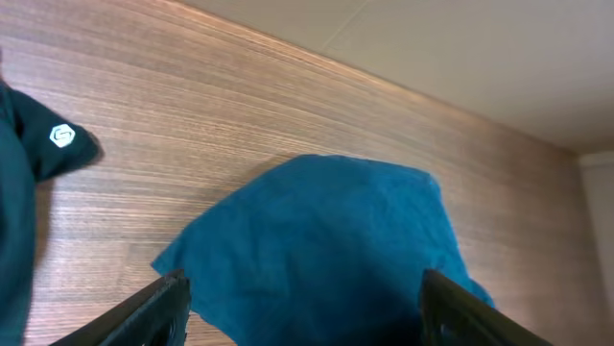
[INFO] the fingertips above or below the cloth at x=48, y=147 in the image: Below.
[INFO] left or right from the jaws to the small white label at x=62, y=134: Left.
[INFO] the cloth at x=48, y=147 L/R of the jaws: Left.
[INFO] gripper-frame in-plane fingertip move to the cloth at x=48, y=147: Left 0.224m, down 0.025m.
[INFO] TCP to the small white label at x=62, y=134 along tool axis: 0.187m.
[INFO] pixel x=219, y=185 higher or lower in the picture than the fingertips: Higher.
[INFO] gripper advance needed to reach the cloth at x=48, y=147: 0.177m.
